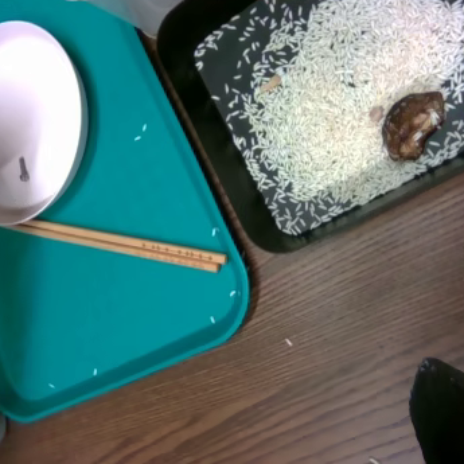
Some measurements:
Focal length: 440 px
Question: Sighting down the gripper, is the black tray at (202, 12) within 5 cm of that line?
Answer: No.

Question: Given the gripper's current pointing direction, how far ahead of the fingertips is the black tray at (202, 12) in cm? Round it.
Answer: Around 27 cm forward.

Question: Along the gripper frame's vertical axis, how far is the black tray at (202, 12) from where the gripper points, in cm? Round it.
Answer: Go 8 cm up.

